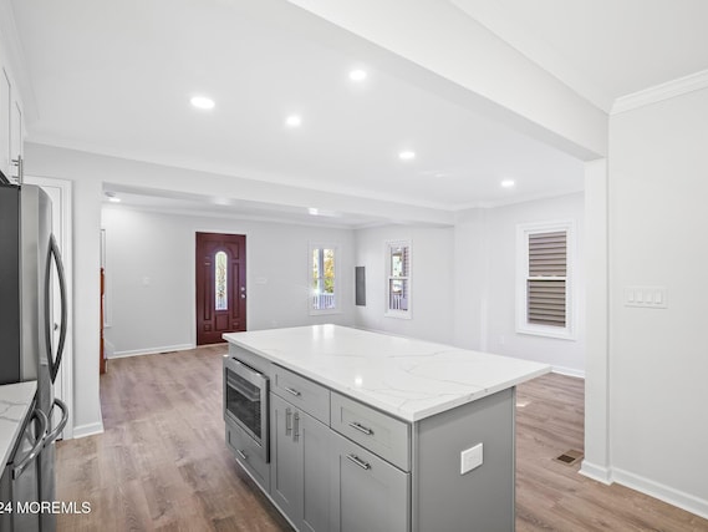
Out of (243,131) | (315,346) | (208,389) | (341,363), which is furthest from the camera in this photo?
(208,389)

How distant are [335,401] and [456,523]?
2.13 ft

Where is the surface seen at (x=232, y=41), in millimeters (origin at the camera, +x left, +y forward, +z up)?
(567, 1857, 1046)

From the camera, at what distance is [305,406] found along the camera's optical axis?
189 cm

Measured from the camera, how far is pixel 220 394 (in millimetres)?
4335

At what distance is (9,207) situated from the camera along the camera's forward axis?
4.89ft

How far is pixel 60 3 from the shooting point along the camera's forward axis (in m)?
1.63

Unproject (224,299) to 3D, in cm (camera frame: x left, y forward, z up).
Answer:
(231, 714, -60)

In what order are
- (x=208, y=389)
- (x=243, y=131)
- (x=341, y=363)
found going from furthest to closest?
1. (x=208, y=389)
2. (x=243, y=131)
3. (x=341, y=363)

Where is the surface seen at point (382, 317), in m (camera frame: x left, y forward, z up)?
(-0.59, 8.06, -1.05)

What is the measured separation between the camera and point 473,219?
6.13 meters

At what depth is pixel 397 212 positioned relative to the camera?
5571mm

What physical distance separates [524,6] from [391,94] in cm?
89

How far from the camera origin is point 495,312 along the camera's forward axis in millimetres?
5969

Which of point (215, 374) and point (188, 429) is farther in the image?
point (215, 374)

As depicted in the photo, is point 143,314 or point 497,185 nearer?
point 497,185

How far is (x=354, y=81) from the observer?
2.23m

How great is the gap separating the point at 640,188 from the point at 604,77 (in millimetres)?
705

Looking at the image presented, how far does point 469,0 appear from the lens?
1.53 metres

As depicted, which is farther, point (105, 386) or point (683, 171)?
point (105, 386)

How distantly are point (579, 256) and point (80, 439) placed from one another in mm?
5525

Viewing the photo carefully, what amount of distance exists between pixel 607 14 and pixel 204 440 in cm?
371

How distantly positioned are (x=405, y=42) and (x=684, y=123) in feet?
6.24
